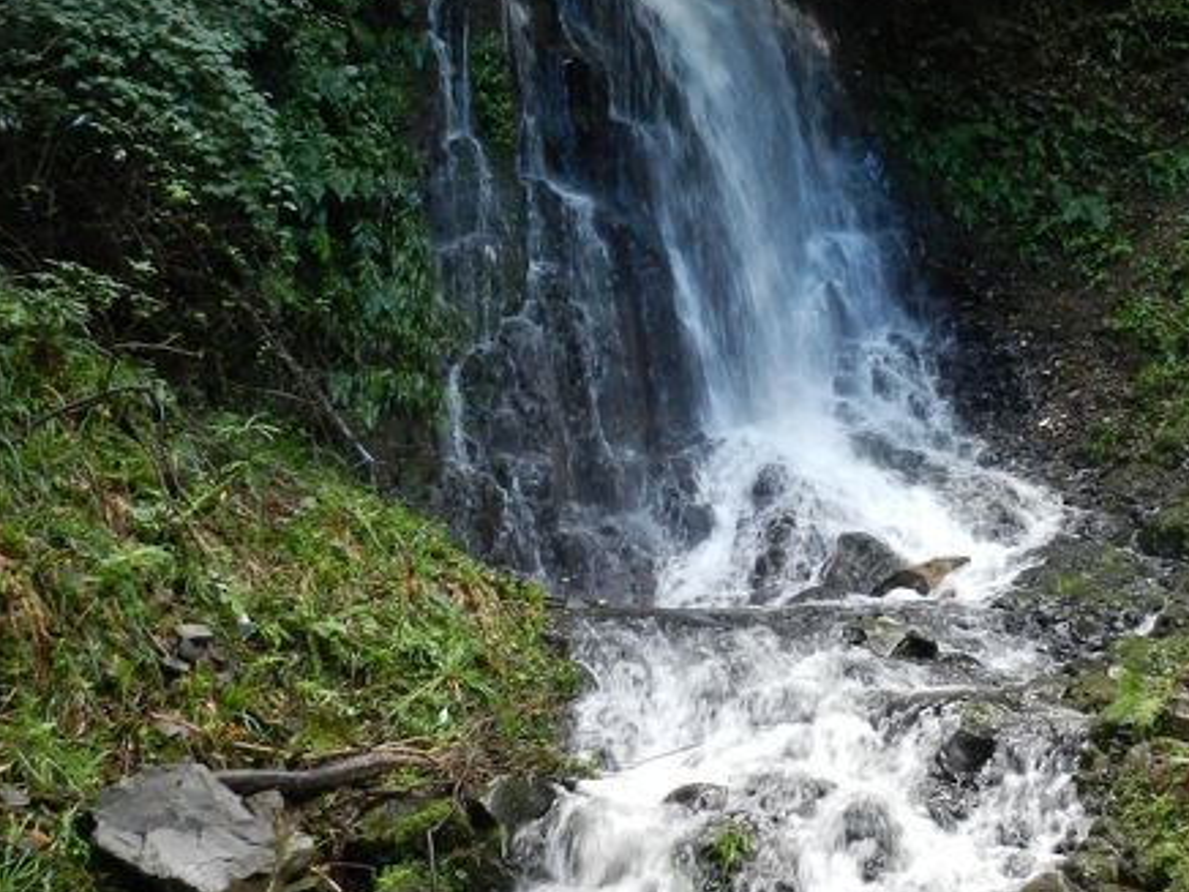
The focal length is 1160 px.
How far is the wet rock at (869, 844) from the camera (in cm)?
469.1
